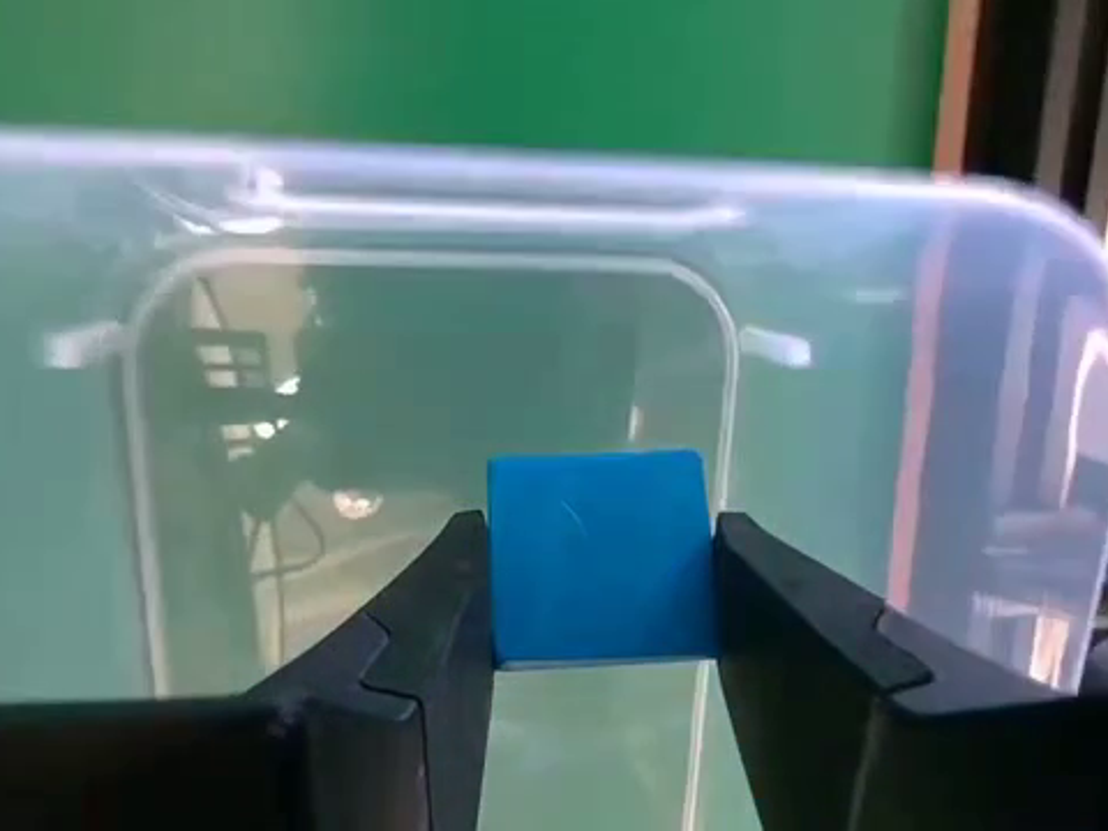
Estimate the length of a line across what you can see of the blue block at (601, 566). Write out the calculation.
Physical size ≈ 2.5 cm
Opposite edges: (597, 456), (606, 661)
Size in the image = √((606 - 597)² + (661 - 456)²) = 205 px
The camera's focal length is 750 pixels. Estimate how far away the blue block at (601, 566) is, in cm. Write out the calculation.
Distance = focal length × physical size / size in the image = 750 × 2.5 / 205 = 9.1 cm
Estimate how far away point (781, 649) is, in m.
0.076
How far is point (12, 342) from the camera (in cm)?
13.3
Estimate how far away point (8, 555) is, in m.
0.142
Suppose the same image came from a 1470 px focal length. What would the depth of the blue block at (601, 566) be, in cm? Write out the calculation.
Distance = focal length × physical size / size in the image = 1470 × 2.5 / 205 = 17.9 cm
